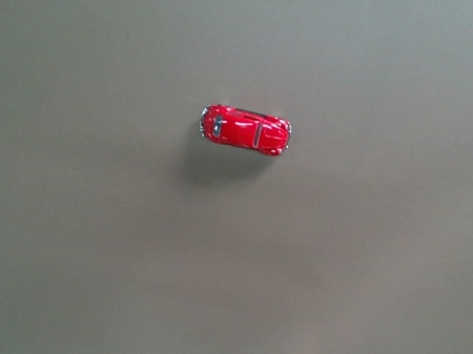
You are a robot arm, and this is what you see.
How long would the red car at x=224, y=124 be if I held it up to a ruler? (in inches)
4.3 inches
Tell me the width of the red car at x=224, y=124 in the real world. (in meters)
0.044 meters
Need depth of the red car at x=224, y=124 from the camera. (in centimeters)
48.6 centimeters
